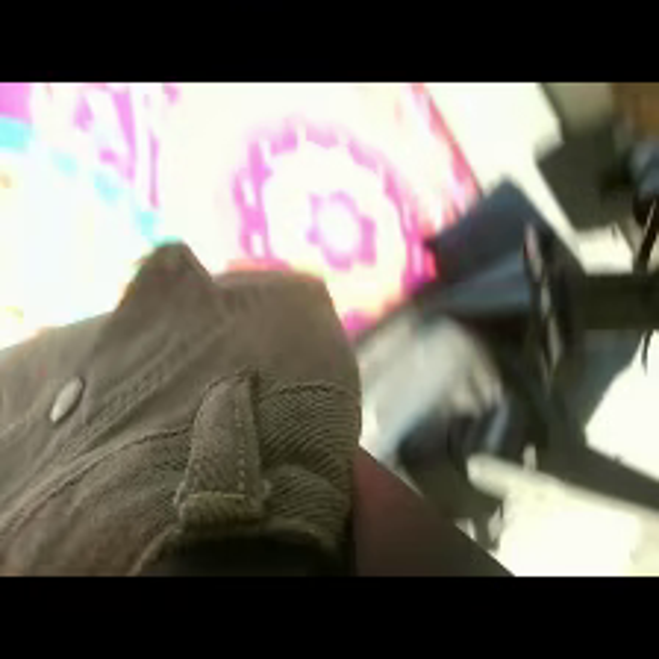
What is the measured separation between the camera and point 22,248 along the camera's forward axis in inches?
24.71

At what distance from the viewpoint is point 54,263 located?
2.098 ft
